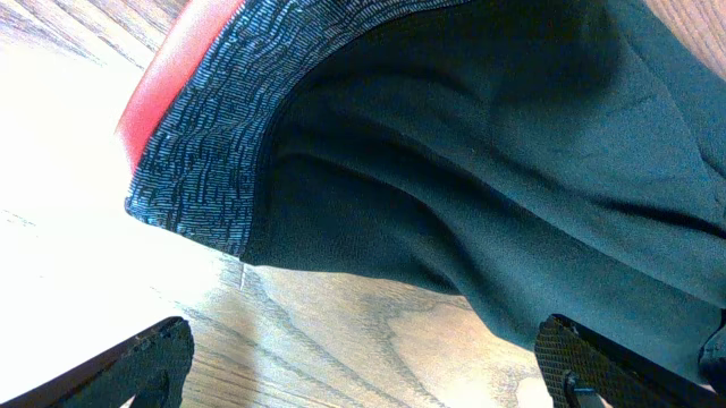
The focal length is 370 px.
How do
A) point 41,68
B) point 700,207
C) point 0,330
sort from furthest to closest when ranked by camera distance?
point 700,207 > point 0,330 > point 41,68

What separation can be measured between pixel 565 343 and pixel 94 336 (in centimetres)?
18.4

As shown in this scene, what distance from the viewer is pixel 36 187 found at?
136 millimetres

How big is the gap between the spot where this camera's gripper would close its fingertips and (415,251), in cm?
8.8

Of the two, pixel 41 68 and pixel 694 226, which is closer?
pixel 41 68

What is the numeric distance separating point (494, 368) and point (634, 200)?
0.128m

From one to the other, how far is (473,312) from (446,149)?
0.099 metres

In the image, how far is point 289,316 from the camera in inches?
7.15

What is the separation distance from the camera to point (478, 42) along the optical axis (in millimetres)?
153

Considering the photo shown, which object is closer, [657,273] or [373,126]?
[373,126]

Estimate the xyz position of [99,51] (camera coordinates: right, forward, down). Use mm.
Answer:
(-92, 126, -53)

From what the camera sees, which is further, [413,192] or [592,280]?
[592,280]

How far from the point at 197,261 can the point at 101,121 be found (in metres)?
0.066

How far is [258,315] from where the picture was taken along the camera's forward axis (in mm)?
177

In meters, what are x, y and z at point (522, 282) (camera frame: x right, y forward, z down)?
(0.086, 0.200, 0.043)

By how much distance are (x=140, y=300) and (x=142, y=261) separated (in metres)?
0.020

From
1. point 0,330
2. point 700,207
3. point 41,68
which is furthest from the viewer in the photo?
point 700,207

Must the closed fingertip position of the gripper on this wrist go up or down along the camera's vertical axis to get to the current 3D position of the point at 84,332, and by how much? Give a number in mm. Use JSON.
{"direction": "down", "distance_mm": 22}

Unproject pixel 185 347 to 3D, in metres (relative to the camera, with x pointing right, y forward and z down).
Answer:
(-0.046, 0.093, 0.036)

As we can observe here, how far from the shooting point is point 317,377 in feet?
0.652

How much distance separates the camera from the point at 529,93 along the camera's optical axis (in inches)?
6.47

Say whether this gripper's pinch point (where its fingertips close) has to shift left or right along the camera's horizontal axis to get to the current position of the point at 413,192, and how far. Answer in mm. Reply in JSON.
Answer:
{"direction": "right", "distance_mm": 23}

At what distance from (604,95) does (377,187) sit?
0.113m

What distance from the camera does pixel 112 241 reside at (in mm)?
149

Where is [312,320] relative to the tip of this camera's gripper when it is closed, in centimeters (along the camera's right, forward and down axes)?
(-2.6, 9.0, 2.4)

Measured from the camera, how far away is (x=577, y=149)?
0.582 feet

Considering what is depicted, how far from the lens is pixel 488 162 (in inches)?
6.77
